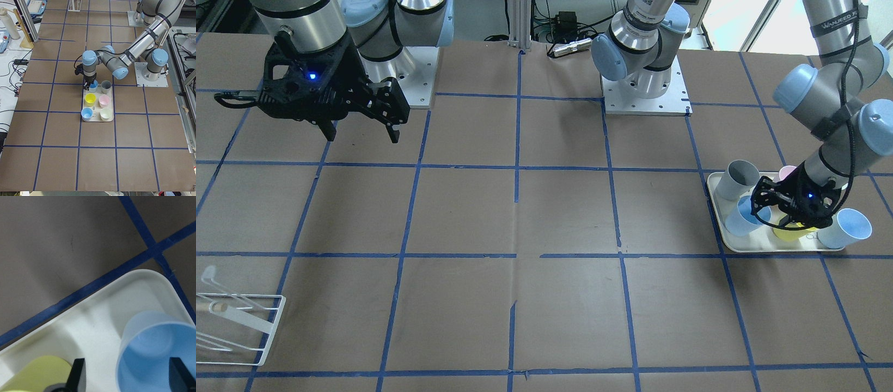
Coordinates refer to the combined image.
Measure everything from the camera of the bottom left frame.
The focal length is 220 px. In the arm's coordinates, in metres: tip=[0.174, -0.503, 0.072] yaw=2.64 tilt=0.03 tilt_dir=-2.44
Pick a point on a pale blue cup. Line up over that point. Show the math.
Pale blue cup: at (149, 358)
Going straight down, the gripper lands at: (122, 343)
Offset right in the picture: about 0.027 m
Offset up in the picture: about -0.018 m
Picture right, in the arm's axes = (cos(yaw), sin(yaw)) = (cos(2.64), sin(2.64)) = (-0.877, 0.481)
Picture up, in the arm's axes = (-sin(yaw), cos(yaw)) = (-0.481, -0.877)
Move = offset right * picture right + offset up * picture up = 0.027 * (-0.877, 0.481) + (-0.018) * (-0.481, -0.877) = (-0.015, 0.029) m
New position = tip + move = (0.174, -0.503) + (-0.015, 0.029) = (0.159, -0.474) m
Length of the move = sqrt((-0.015)^2 + 0.029^2) = 0.033 m
Lined up before the move (within 0.02 m)? 0.033 >= 0.02, so no
